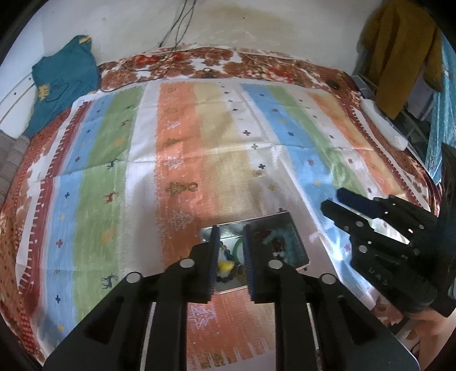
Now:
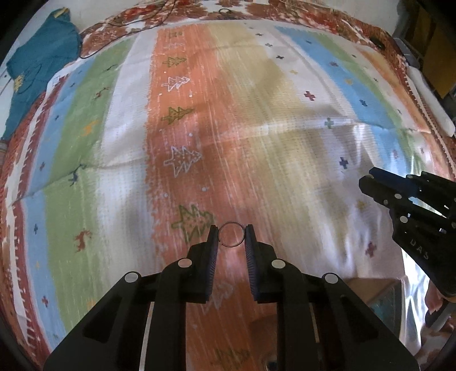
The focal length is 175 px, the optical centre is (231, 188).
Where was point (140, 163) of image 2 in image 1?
[152, 162]
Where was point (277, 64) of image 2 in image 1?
[231, 115]
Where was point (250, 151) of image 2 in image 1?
[207, 160]
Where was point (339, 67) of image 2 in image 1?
[279, 111]
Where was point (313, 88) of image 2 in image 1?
[250, 128]
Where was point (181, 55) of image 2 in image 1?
[175, 107]
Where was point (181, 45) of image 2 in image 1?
[175, 99]
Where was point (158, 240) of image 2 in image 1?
[158, 195]
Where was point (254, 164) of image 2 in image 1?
[208, 166]
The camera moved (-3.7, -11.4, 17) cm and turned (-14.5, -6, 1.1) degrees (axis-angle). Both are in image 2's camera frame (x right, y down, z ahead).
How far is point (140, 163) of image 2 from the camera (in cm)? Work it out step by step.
In image 1: (152, 162)
Lens distortion: too large to triangulate
Depth by eye ≈ 17.4 cm
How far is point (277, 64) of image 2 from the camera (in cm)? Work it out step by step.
In image 1: (231, 115)
Lens distortion: too large to triangulate
Depth by eye ≈ 24.1 cm
